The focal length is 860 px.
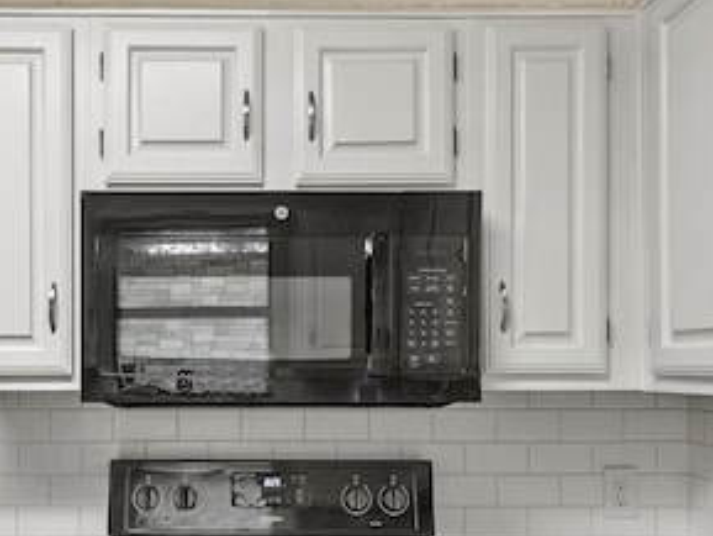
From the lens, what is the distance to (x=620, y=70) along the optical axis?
72.9 inches

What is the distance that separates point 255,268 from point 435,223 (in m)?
0.35

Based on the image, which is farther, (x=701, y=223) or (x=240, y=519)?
(x=240, y=519)

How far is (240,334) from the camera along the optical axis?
62.8 inches

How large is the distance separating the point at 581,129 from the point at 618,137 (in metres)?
0.08

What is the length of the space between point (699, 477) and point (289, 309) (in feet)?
3.62

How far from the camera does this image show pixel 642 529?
2.08 metres

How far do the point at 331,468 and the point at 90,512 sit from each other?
58 centimetres

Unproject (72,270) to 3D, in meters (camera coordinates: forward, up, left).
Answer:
(1.67, 0.00, 0.56)

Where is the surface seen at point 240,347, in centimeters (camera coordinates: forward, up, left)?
(159, -15, 22)

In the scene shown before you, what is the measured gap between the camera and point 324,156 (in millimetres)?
1751

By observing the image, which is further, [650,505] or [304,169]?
[650,505]

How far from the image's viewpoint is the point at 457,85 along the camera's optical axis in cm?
181

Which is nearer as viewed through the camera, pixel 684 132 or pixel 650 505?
pixel 684 132

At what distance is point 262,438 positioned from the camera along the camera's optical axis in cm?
198

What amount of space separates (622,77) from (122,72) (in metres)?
1.00

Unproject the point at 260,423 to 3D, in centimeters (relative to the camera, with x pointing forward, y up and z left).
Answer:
(198, -36, 23)

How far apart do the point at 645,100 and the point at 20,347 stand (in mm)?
1322

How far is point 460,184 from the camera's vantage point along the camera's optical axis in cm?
178

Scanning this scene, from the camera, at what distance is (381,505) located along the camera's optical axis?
6.33 feet

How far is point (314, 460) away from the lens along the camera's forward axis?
195 cm
